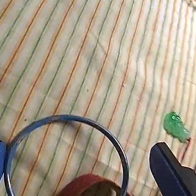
- Give me the range from the camera to the green pendant at (175, 126). Tell me briefly.
- Somewhere near 7.1 inches.
- Find the depth of pixel (85, 88). Tell me briefly.
- Maybe 5.6 inches.
- Is the camera more than 10 inches away from pixel (117, 136)?
- no
- Which has more distance from the camera: pixel (130, 80) or pixel (96, 158)? Tell me briefly.
- Pixel (130, 80), I'd say.
- Which of pixel (11, 19) or pixel (105, 123) is the shorter distance from the camera? Tell me briefly.
- Should be pixel (11, 19).
- is the camera less than 9 inches away from pixel (40, 66)
- yes
- Can you estimate how far the green pendant at (175, 126) is from pixel (40, 66)? Tell me briefly.
- Roughly 4.7 inches in a straight line.
